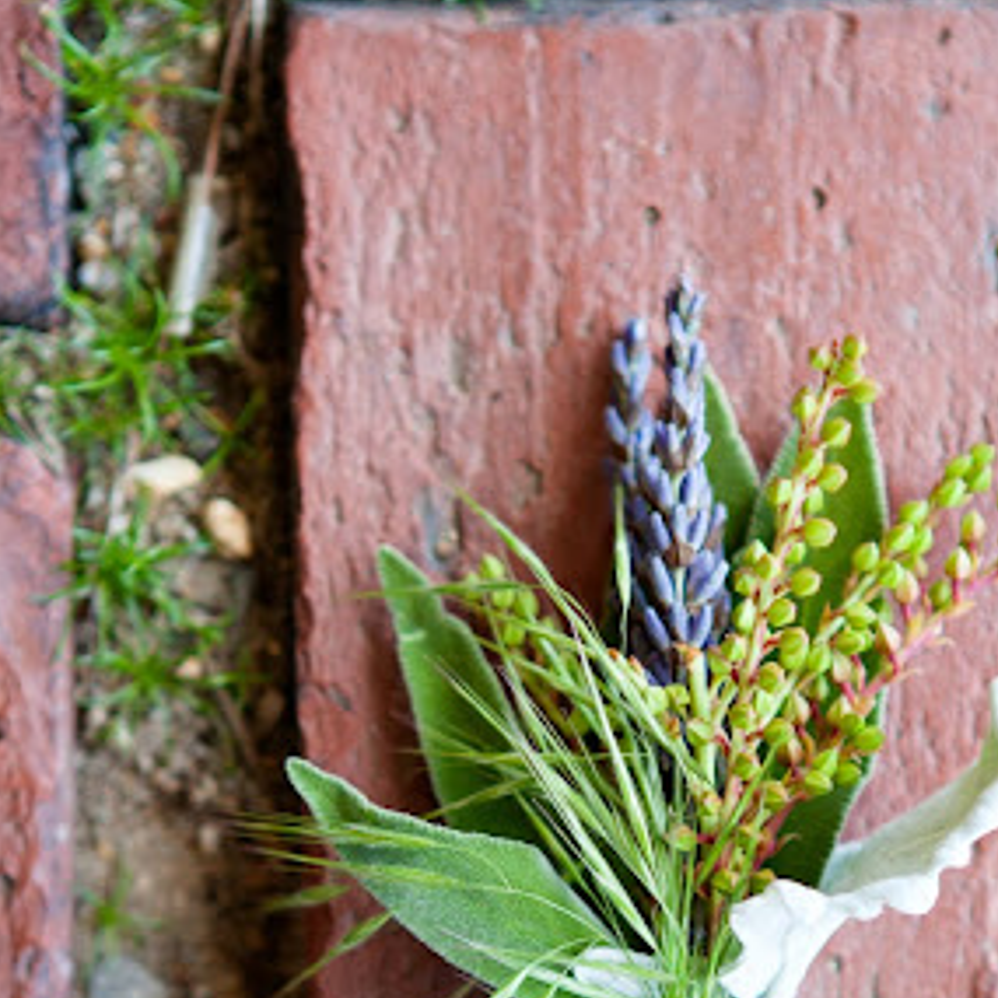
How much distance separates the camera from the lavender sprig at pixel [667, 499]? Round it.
35 cm.
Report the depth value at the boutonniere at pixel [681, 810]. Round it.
34 cm.
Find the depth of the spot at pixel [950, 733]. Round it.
37 cm.
